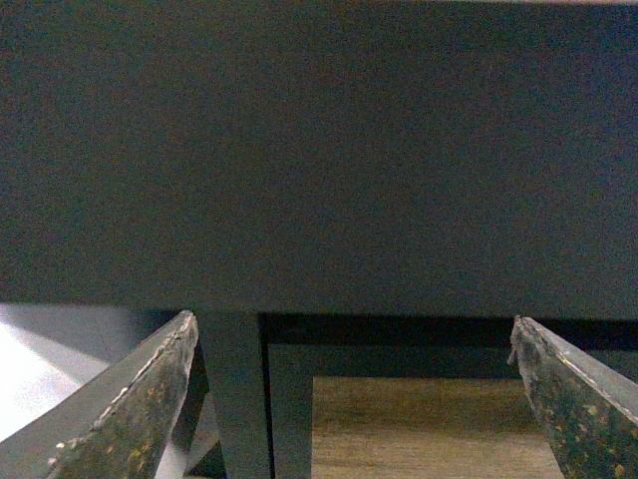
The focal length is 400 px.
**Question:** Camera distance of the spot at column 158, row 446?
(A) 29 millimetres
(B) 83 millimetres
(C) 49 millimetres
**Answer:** B

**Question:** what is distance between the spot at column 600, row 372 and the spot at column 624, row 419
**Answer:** 10 millimetres

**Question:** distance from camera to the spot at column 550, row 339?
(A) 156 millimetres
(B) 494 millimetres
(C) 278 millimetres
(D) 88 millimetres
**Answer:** D

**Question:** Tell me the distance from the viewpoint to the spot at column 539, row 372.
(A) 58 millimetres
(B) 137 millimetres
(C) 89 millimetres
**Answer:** C

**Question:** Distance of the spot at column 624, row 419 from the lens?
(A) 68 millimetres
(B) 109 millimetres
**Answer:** A

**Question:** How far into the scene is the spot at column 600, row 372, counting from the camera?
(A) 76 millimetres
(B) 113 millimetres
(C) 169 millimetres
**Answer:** A

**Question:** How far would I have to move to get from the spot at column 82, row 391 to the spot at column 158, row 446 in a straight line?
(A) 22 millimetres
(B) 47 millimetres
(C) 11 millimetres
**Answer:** A

